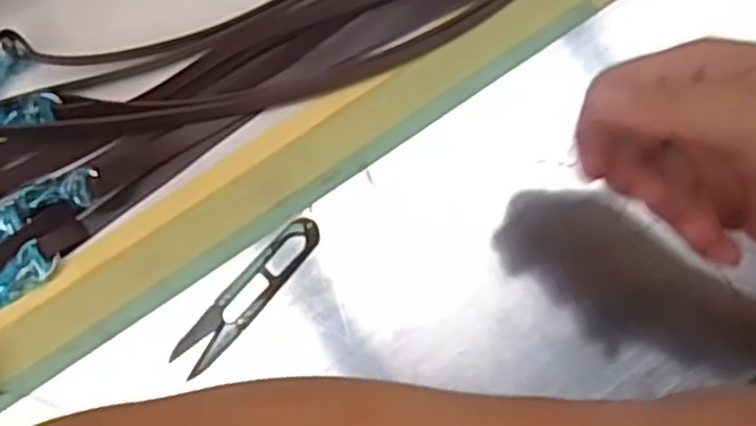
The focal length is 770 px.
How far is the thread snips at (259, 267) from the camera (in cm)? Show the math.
Edge pixels: (319, 231), (187, 377)
Actual size ≈ 10.7 cm
Size in pixels = √((319 - 187)² + (377 - 231)²) = 197 px
Depth = focal length · actual size / size in pixels = 770 · 10.7 / 197 = 41.8 cm
